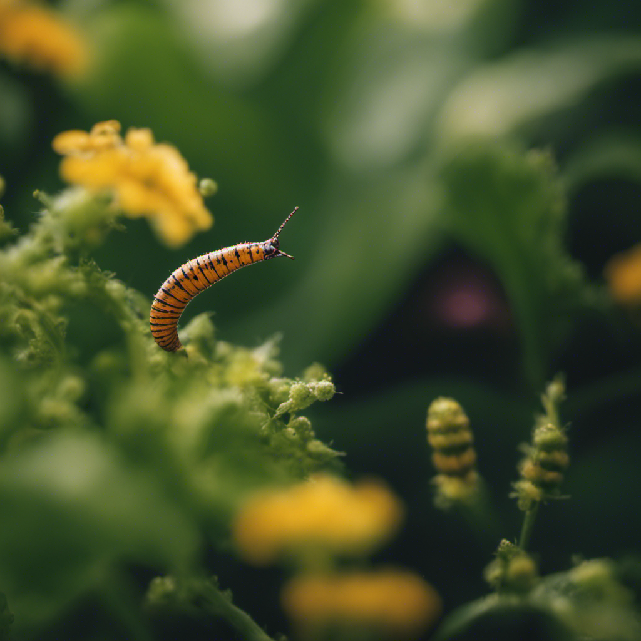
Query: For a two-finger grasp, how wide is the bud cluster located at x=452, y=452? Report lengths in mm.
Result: 8 millimeters
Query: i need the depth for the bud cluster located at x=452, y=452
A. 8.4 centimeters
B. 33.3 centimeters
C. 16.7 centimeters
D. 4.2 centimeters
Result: C. 16.7 centimeters
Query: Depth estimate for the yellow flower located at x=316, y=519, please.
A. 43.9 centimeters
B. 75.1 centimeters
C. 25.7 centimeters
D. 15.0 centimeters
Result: D. 15.0 centimeters
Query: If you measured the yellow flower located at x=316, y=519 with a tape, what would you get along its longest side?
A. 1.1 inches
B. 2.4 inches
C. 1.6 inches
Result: A. 1.1 inches
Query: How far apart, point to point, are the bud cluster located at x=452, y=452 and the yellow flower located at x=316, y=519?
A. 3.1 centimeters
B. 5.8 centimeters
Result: A. 3.1 centimeters
